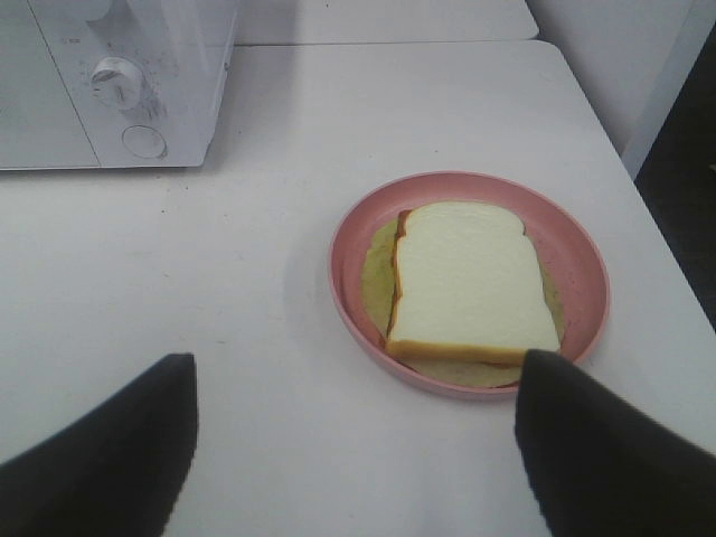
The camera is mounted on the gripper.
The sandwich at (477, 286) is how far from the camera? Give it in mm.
382
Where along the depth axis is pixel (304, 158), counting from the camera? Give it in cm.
55.1
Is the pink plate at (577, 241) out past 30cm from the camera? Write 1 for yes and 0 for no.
1
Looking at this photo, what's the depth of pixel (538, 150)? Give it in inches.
22.0
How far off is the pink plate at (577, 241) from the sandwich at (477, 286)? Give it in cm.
11.7
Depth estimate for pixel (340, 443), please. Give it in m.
0.359
